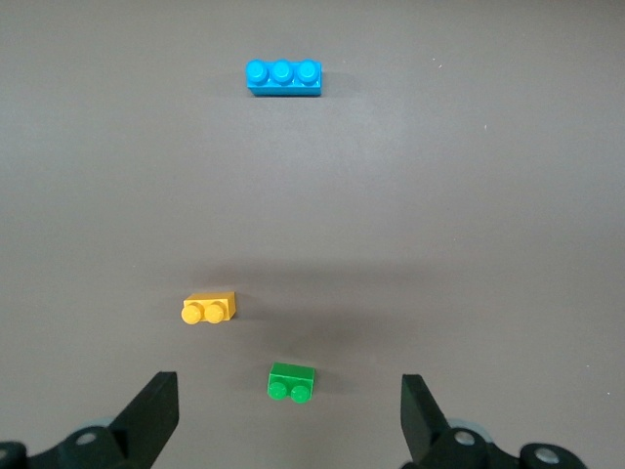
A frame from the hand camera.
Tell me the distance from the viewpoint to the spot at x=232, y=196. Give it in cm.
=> Around 53.6 centimeters.
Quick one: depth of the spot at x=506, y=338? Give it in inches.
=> Around 21.7 inches.
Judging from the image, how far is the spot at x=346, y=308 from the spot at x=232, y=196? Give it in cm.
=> Around 22.8 centimeters.
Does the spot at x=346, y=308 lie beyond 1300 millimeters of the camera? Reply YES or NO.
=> NO.
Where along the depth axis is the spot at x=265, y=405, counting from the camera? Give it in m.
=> Around 0.577 meters.
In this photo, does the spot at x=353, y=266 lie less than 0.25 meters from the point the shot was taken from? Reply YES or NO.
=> NO.
